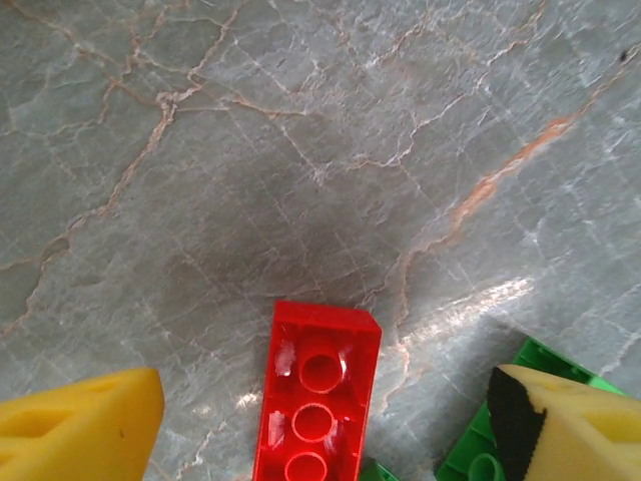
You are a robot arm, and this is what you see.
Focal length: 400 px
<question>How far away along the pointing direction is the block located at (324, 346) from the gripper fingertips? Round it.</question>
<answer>0.02 m</answer>
